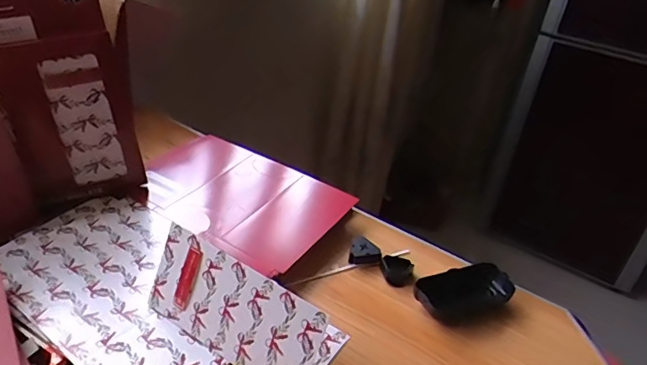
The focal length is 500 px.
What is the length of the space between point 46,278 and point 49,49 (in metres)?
0.239

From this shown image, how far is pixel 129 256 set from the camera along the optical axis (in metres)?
0.522

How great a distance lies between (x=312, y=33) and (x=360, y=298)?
1.130 meters

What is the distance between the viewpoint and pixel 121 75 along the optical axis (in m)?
0.580

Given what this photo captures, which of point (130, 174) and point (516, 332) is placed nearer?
point (516, 332)

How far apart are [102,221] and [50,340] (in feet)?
0.540

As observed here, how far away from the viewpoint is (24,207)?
20.71 inches

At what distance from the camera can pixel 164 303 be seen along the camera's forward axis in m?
0.460

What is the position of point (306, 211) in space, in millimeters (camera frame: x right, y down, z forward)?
(-24, 40, 697)

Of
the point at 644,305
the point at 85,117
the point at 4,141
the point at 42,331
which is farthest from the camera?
the point at 644,305

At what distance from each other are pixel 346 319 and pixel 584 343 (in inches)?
9.90

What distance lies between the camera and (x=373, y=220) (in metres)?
0.662

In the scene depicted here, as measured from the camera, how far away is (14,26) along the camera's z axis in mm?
512

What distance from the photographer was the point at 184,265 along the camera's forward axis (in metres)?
0.447

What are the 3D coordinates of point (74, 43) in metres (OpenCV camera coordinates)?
(-0.268, -0.149, 0.536)

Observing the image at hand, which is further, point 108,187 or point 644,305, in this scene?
point 644,305

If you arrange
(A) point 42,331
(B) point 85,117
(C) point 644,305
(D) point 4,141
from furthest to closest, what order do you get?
1. (C) point 644,305
2. (B) point 85,117
3. (D) point 4,141
4. (A) point 42,331

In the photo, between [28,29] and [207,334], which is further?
[28,29]

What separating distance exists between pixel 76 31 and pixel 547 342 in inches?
23.56

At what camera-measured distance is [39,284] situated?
476 mm

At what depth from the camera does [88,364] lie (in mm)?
410

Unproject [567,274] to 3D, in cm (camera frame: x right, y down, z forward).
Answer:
(88.0, 33.2, 180.0)

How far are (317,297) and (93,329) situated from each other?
22.1cm
